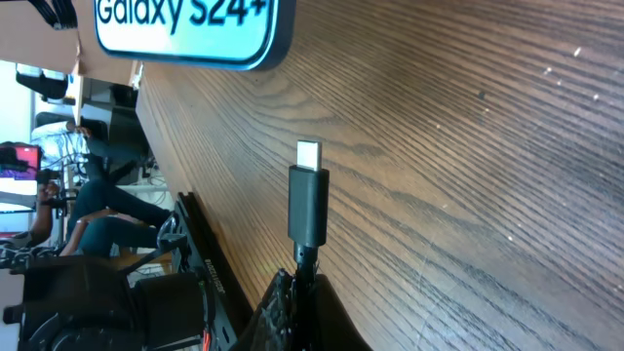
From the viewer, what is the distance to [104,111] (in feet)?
9.61

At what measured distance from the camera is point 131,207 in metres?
1.83

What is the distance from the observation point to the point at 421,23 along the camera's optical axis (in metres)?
0.18

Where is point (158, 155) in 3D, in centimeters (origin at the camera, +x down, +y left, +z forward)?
(-3.2, 26.6, 55.6)

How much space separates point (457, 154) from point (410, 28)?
0.08 metres

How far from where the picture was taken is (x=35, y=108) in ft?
9.27

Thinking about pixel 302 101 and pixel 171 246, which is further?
pixel 171 246

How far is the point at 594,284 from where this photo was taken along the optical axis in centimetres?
11.8

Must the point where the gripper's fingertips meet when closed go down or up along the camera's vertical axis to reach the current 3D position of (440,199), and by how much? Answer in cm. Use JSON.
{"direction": "up", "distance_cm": 2.1}

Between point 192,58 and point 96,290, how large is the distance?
23.9 cm

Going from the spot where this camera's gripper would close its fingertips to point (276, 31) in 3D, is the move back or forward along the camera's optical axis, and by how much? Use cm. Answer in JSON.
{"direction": "back", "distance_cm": 2.7}

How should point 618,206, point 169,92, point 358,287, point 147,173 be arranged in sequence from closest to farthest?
1. point 618,206
2. point 358,287
3. point 169,92
4. point 147,173

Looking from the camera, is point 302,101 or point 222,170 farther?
point 222,170

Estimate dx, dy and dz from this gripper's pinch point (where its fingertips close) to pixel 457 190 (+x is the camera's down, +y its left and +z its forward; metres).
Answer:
(-0.026, -0.075, 0.063)

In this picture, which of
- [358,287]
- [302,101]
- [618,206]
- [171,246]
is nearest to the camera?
[618,206]

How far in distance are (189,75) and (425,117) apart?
383 millimetres

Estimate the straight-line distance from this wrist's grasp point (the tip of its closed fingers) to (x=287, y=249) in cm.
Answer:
17.1

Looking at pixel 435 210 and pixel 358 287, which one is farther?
pixel 358 287

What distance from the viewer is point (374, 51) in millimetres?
200

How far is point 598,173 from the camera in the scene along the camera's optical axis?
0.12 m

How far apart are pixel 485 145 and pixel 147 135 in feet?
2.04

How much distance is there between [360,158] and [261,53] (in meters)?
0.14

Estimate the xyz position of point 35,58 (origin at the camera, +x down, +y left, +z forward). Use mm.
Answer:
(-206, 487, 558)

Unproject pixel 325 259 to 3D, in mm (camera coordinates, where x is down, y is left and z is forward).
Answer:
(62, -11, 227)

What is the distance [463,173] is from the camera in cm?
15.6

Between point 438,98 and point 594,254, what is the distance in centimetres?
9.4

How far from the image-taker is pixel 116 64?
64.9 cm
